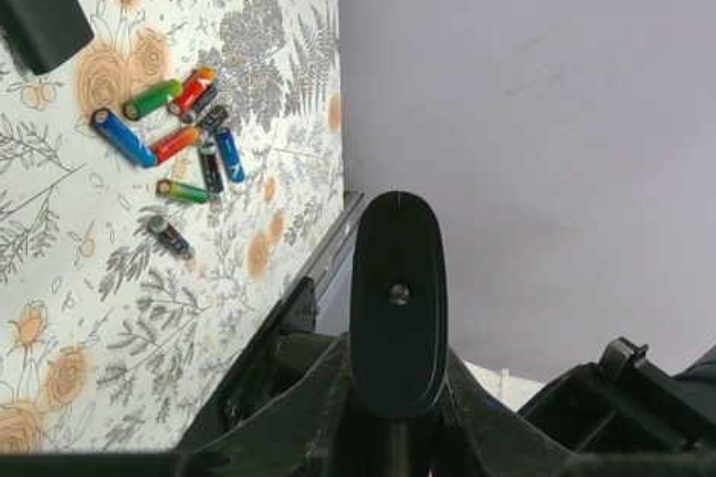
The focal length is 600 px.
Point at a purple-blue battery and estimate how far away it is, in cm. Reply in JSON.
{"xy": [106, 124], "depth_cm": 28.5}
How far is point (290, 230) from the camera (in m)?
0.56
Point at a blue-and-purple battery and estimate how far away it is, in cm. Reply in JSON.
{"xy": [225, 136], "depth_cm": 40.1}
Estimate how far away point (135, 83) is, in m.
0.31
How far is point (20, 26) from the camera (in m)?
0.23
